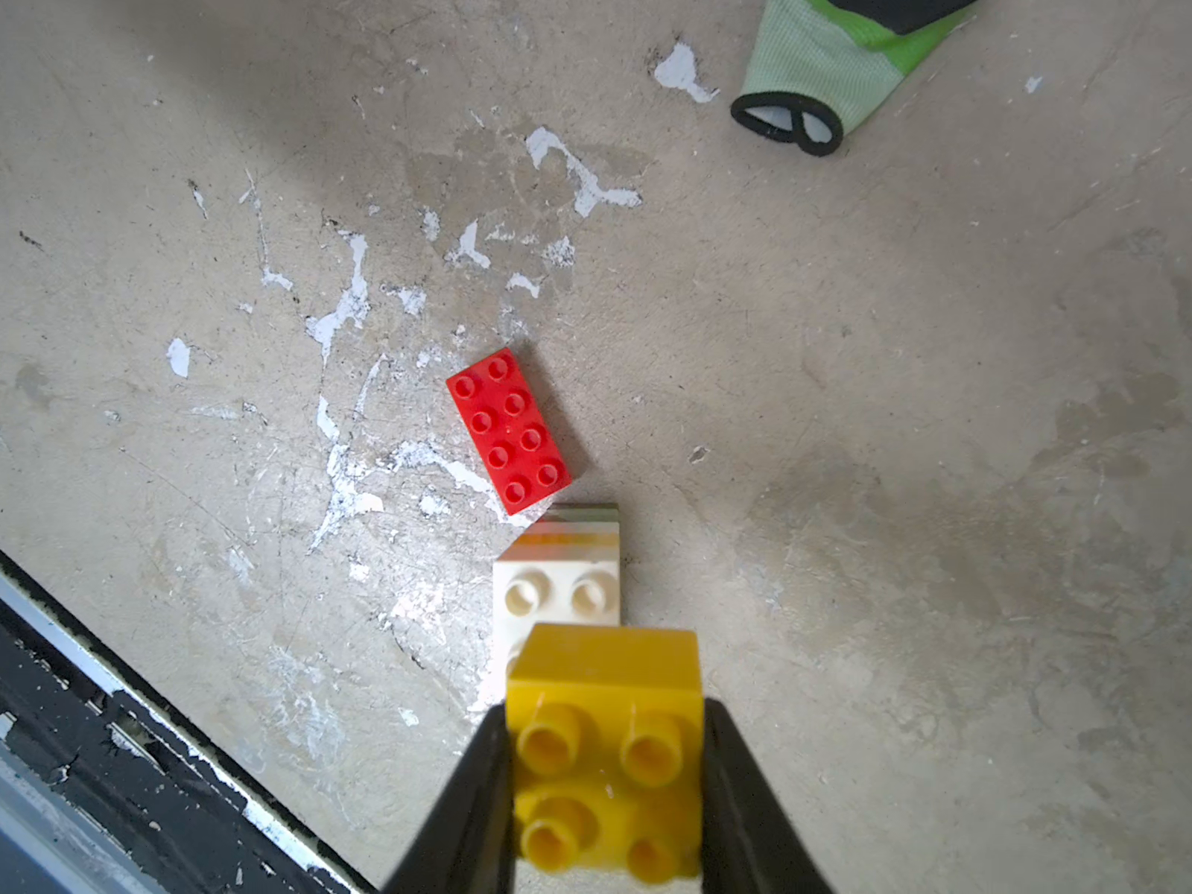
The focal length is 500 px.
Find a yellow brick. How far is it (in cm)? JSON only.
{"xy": [604, 687], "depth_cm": 8.0}
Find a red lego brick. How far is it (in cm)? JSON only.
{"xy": [490, 389], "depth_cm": 22.3}
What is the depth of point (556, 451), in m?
0.223
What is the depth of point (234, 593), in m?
0.245
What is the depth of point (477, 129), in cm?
24.1
